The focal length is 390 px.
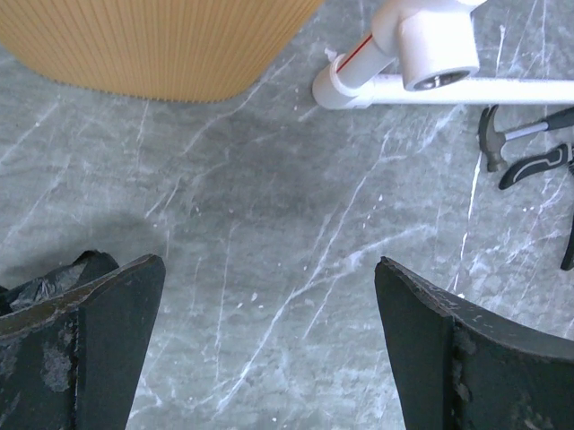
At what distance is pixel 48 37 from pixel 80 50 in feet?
0.053

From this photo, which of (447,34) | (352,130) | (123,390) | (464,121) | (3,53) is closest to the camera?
(123,390)

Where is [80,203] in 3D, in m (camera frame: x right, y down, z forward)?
(-0.150, -0.008, 0.278)

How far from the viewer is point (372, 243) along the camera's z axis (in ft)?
1.145

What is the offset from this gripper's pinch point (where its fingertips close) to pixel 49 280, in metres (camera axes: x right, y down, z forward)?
(-0.119, 0.017, 0.054)

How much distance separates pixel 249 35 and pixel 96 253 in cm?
14.9

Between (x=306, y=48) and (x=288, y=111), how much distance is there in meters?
0.060

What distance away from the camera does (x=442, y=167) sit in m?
0.377

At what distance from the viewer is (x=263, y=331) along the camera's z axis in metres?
0.314

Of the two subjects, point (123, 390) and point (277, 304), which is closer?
point (123, 390)

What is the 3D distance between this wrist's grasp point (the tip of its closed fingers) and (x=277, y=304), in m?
0.179

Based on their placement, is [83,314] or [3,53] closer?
[83,314]

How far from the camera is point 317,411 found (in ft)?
1.067

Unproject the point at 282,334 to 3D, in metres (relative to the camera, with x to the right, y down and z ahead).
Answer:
(-0.004, 0.099, 0.319)

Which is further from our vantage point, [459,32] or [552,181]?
[552,181]

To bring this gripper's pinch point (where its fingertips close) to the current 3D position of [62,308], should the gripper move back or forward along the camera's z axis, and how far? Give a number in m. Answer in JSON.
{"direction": "back", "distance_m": 0.059}

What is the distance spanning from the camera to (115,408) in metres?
0.107

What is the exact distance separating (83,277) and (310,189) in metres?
0.189

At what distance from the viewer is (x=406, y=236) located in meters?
0.360

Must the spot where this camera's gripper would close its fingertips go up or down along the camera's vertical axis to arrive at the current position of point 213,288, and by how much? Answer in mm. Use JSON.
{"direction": "down", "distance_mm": 40}

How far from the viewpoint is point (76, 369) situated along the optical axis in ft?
0.285

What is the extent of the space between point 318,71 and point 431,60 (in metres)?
0.166

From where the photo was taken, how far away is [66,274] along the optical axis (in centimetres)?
20.6

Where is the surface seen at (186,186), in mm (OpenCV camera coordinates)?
(-79, -22, 301)

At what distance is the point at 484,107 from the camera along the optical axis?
0.396 m

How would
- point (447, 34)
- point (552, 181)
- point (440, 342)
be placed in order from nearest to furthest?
point (440, 342) → point (447, 34) → point (552, 181)

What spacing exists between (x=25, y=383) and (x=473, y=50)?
21.8 cm
